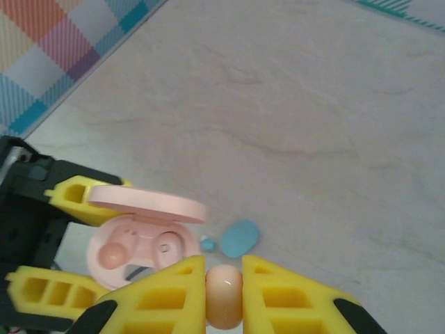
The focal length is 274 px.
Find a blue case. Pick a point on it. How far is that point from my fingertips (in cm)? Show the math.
Where the fingertips would meet: pixel (223, 271), depth ≈ 9.3 cm
Blue case: pixel (239, 238), depth ≈ 38.2 cm
Forward = object depth − fingertip depth = 38.2 − 9.3 = 28.9 cm
Right of the fingertips ≈ 2.7 cm
Down from the fingertips ≈ 6.3 cm
Distance = √(forward² + right² + down²) = √(28.9² + 2.7² + 6.3²) = 29.7 cm
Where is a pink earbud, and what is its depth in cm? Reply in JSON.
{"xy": [223, 295], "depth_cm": 8.0}
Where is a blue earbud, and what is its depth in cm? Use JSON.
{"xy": [207, 244], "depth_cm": 39.9}
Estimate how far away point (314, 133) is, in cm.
44.1
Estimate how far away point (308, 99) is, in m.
0.466
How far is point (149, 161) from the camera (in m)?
0.483
